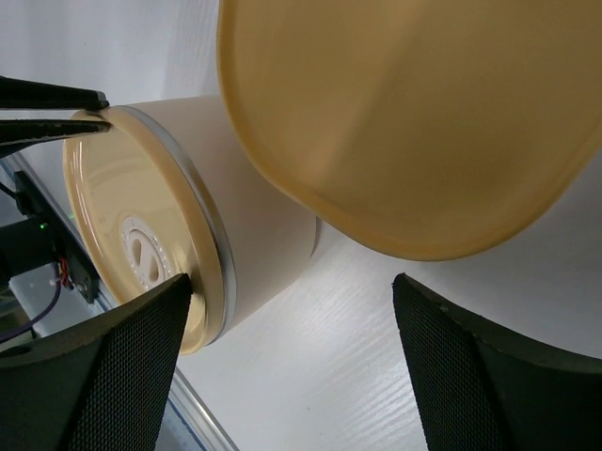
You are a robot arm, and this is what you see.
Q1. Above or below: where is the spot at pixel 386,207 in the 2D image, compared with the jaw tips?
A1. above

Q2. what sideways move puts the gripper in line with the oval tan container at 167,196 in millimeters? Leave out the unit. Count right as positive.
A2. -43

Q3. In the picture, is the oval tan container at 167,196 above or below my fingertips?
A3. above

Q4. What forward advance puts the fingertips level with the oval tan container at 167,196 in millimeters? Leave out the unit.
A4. 11

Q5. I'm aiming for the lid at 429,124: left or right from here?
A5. right

